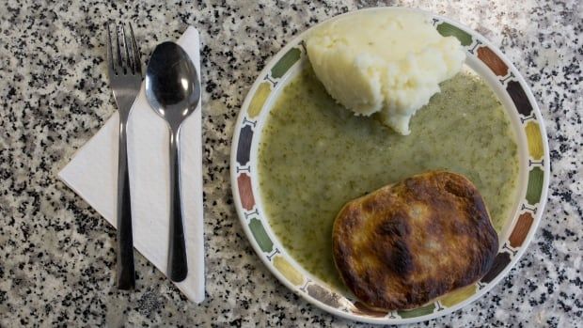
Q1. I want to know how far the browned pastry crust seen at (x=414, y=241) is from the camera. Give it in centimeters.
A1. 57.8 centimeters

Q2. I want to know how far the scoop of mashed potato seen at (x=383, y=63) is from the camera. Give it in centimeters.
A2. 55.8 centimeters

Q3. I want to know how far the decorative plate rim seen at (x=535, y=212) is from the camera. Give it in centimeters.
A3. 59.4 centimeters

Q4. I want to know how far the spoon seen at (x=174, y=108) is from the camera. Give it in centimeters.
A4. 60.4 centimeters

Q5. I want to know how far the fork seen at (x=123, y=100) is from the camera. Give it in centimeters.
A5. 60.9 centimeters

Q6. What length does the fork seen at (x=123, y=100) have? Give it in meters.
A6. 0.203 meters

